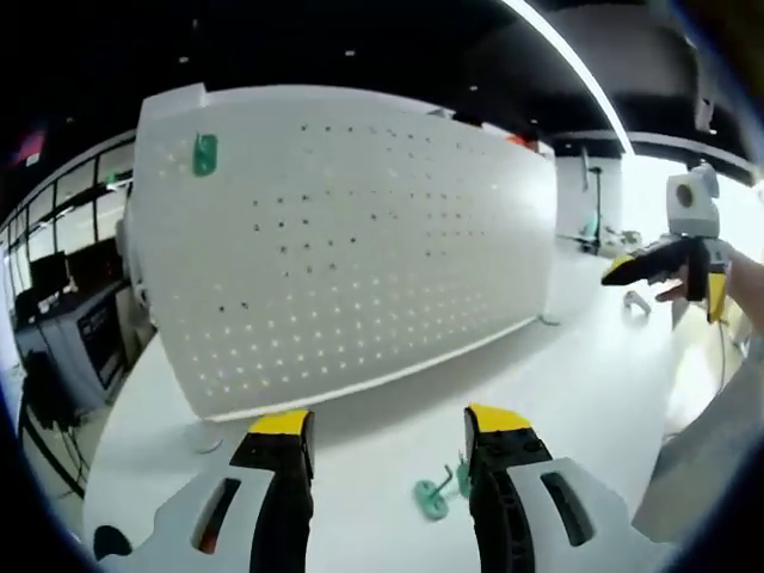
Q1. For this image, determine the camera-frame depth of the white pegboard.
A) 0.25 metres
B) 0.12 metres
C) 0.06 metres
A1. A

